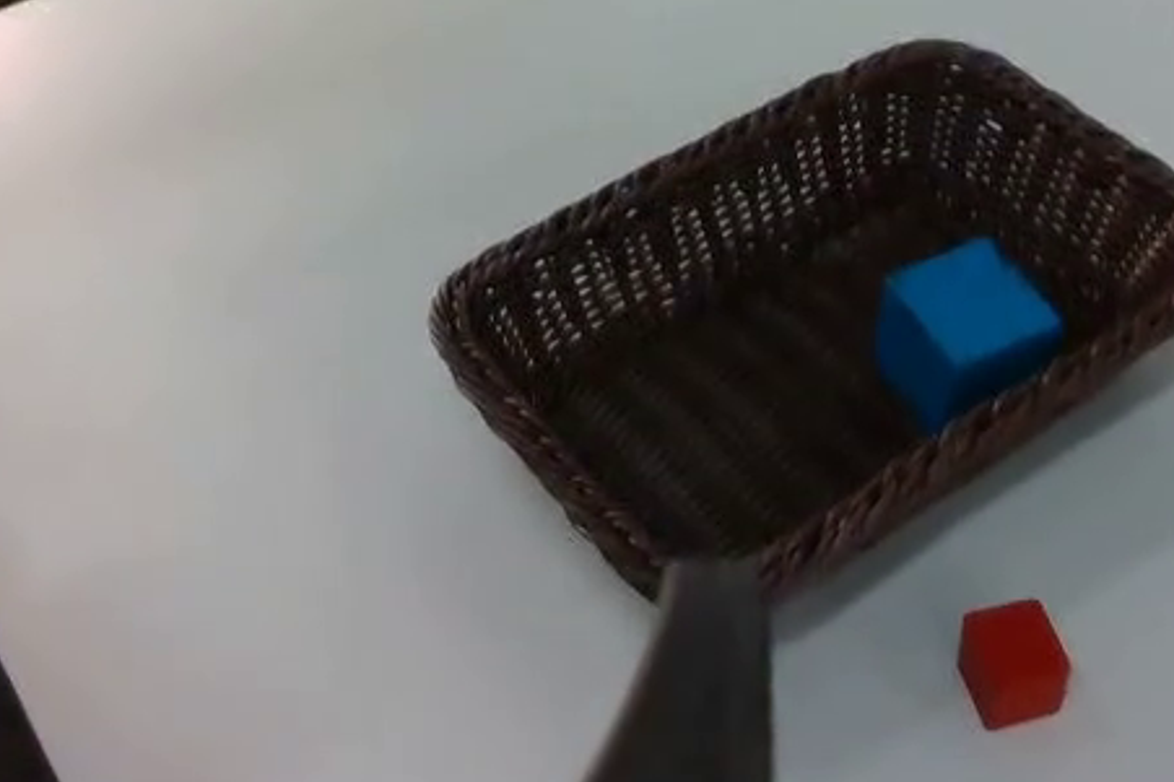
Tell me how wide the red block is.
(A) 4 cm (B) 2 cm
A
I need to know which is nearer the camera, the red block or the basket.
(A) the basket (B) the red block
B
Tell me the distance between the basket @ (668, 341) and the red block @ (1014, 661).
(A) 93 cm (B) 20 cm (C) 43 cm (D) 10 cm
B
